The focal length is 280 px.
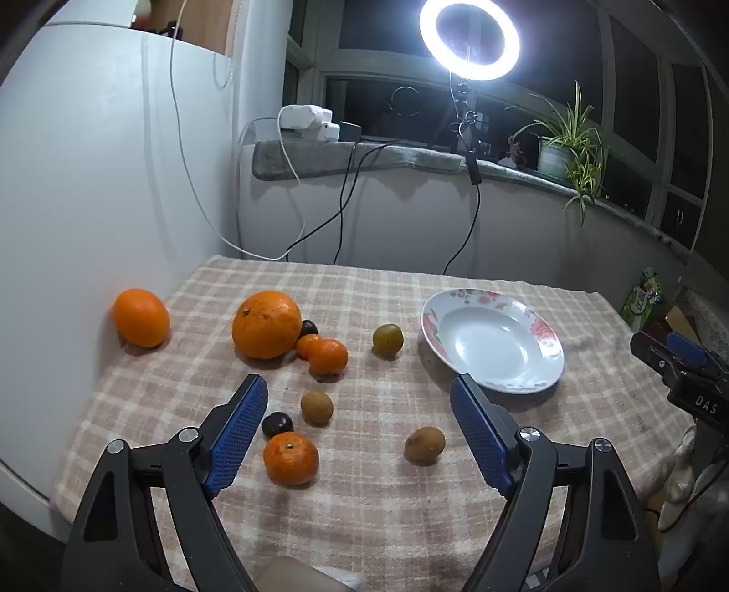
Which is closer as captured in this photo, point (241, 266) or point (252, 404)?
point (252, 404)

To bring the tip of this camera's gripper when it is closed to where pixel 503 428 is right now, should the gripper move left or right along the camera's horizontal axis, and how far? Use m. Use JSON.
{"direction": "right", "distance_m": 0.045}

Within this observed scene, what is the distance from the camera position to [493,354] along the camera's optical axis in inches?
11.55

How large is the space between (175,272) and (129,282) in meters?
0.11

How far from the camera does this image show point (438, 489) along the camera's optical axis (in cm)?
16.8

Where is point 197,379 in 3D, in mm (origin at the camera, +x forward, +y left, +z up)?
(233, 158, -76)

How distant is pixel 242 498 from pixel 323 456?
0.236ft

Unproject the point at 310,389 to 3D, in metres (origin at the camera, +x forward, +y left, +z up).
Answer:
(0.246, 0.045, -0.080)

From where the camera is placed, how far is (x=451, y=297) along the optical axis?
34.6 cm

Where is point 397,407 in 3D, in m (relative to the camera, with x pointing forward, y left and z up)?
(0.234, -0.033, -0.094)

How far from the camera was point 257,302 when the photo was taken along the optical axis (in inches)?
10.23

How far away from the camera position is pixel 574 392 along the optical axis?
0.798 ft

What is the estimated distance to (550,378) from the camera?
23.2 centimetres

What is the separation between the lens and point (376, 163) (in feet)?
1.64

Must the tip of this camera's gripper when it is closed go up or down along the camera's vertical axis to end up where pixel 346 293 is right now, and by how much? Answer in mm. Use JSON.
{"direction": "up", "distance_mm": 45}

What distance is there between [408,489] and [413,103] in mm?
1403

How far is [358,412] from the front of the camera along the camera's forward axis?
0.746 feet

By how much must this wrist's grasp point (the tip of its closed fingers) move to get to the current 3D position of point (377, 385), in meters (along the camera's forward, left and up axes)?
(0.127, -0.016, -0.045)

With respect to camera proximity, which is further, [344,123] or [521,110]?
[521,110]

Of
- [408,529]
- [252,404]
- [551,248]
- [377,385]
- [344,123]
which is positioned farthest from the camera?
[551,248]

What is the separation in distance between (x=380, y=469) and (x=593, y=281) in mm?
820

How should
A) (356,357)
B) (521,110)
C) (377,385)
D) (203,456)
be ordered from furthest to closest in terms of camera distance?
(521,110), (356,357), (377,385), (203,456)

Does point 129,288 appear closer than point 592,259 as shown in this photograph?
Yes

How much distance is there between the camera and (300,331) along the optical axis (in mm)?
274

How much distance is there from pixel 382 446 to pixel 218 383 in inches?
6.26

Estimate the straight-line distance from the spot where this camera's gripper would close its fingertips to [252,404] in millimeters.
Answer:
54

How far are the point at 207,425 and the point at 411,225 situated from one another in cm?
56.0
